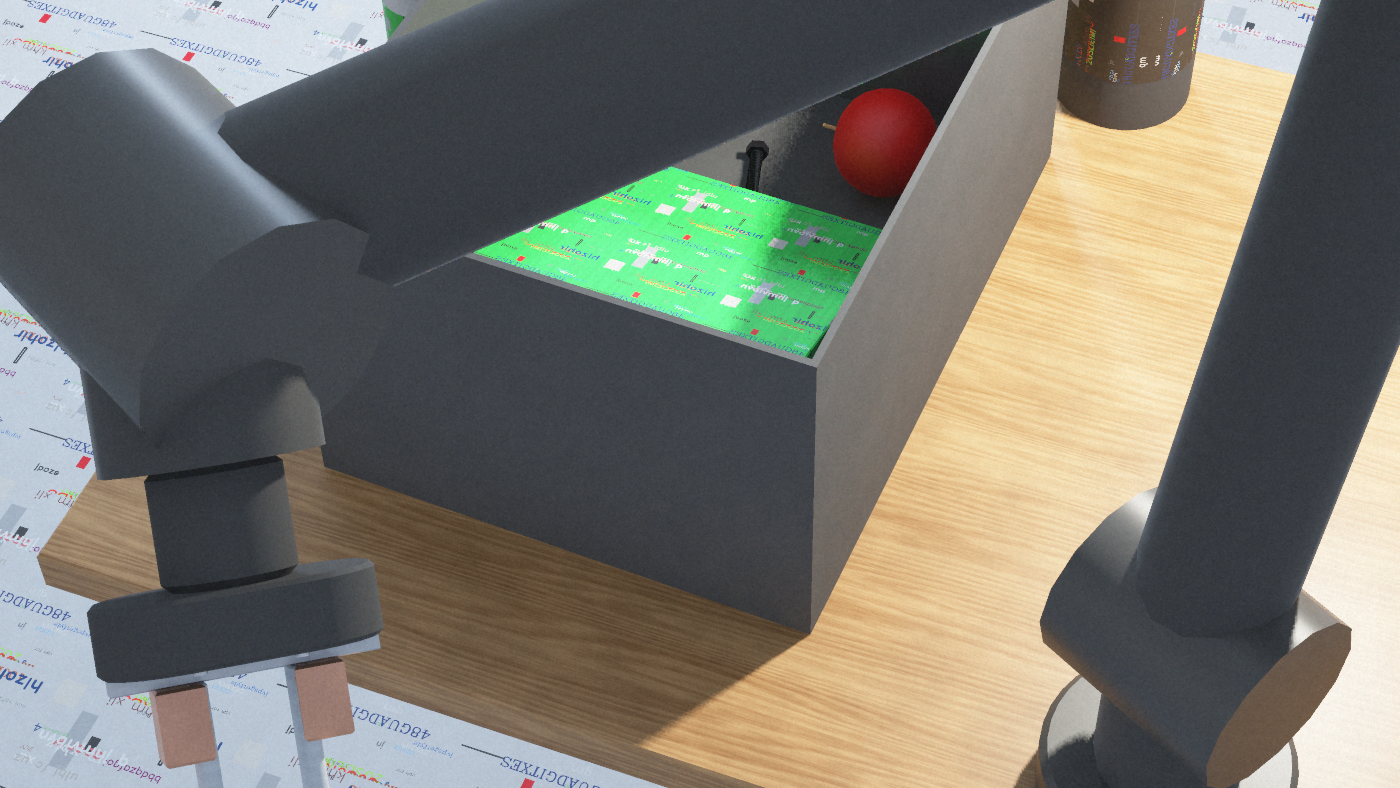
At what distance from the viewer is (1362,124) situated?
102.1 cm

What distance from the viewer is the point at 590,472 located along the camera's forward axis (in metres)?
1.41

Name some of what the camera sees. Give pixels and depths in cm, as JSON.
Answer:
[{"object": "bolt", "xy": [755, 163], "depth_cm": 165.7}]

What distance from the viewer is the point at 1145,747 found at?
1.28 m

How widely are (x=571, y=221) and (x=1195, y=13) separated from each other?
0.42m

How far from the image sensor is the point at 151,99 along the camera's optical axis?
878 millimetres

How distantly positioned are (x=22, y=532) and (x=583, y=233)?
1011 mm

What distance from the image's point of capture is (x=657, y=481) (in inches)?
54.92

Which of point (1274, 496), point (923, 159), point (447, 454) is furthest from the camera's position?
point (447, 454)

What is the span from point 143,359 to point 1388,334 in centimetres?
52.8

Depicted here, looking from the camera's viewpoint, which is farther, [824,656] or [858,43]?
[824,656]

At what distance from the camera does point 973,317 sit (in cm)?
158.7

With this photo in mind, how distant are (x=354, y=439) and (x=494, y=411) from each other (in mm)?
115

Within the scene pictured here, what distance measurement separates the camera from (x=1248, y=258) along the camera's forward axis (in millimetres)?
1099

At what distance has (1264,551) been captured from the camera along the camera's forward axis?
117.4cm

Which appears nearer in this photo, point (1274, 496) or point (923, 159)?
point (1274, 496)

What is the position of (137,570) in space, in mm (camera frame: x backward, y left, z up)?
(-1476, 312, -98)

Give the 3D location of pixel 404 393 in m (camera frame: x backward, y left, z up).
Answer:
(-1.433, 0.159, 0.000)
